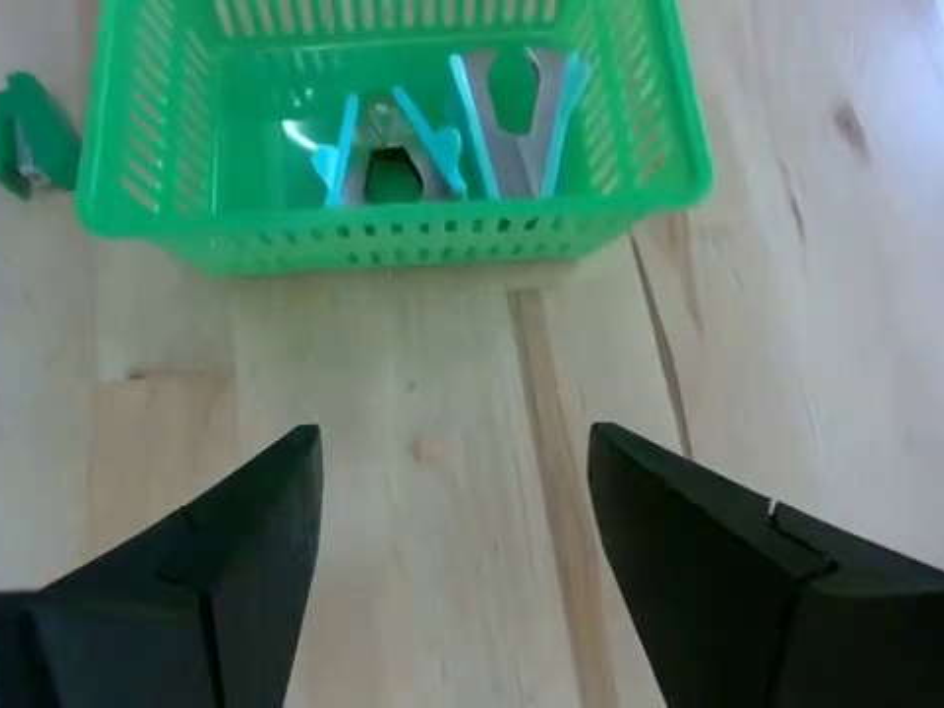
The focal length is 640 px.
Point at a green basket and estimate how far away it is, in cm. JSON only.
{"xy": [227, 75], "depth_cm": 22.5}
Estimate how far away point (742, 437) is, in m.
0.19
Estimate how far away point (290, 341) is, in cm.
20.0
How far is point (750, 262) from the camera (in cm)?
20.5
